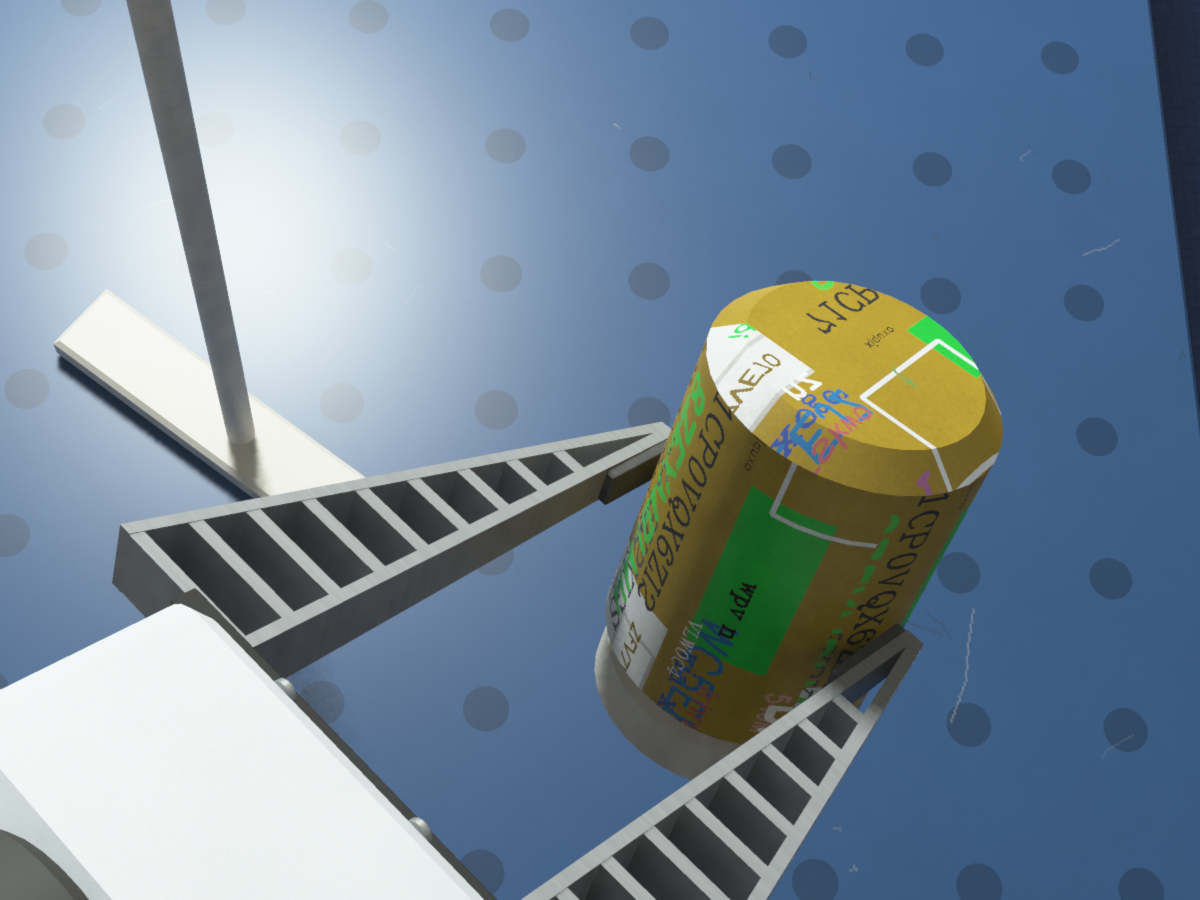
* **depth at the jar near [789, 513]:** 361 millimetres.
* **deeper object, the spot at pixel [128, 553] vs the spot at pixel [365, 809]:** The spot at pixel [128, 553].
* **depth reading for the spot at pixel [57, 491]:** 725 millimetres.
